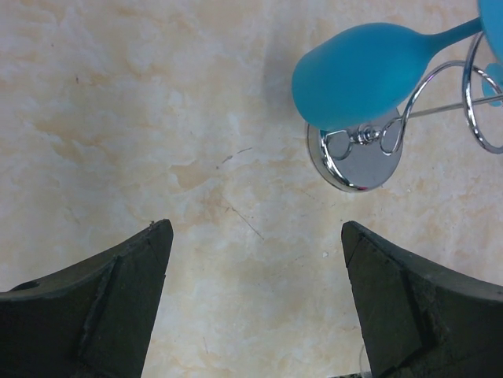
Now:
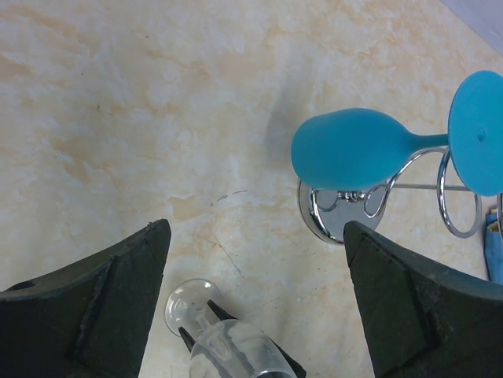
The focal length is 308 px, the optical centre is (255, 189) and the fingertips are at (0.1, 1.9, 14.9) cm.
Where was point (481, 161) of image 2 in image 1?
out of view
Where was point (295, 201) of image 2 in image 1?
[306, 152]
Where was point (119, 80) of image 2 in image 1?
[94, 46]
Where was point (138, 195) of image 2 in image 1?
[138, 168]
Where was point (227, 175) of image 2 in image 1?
[228, 134]
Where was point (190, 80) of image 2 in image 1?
[171, 36]
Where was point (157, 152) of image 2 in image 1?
[149, 119]
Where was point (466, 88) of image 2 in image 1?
out of view
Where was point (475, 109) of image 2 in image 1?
out of view
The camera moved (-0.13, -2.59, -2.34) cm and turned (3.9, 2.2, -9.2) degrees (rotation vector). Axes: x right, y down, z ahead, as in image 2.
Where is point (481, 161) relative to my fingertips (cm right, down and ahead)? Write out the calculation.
Same point in image 1: out of view, so can't triangulate
Estimated depth: about 17.9 cm
Right of the camera: about 13.3 cm
Down from the camera: about -1.7 cm
From the fingertips = (right, down, depth) - fingertips = (13.3, -1.7, 17.9) - (0.1, 1.9, 14.9) = (13.2, -3.6, 3.0) cm
Would the fingertips close on that exact spot? no
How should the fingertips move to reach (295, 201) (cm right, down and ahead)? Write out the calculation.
Same point in image 1: (306, 152)
Lens distortion: small
With the camera's turn undone = (306, 152) rotated by (-3.9, -2.2, 9.2) degrees = (297, 181)
Shift in y = 181 - 201 = -20 px
Pixels from centre = 181 - 189 = -8 px
Depth = (focal length * move down - pixels from centre * move ahead) / shift = (308 * (-2.59) - (-8) * (-2.34)) / (-20) = (-797.72 - 18.72) / (-20) = -816.44 / (-20) = 40.8 cm
Right of the camera = (x - centre x) * depth / focal length = (295 - 255) * 40.8 / 308 = 5.3 cm
Down from the camera = (y - centre y) * depth / focal length = (201 - 189) * 40.8 / 308 = 1.6 cm
From the fingertips = (right, down, depth) - fingertips = (5.3, 1.6, 40.8) - (0.1, 1.9, 14.9) = (5.2, -0.3, 25.9) cm
Would the fingertips close on that exact spot? no
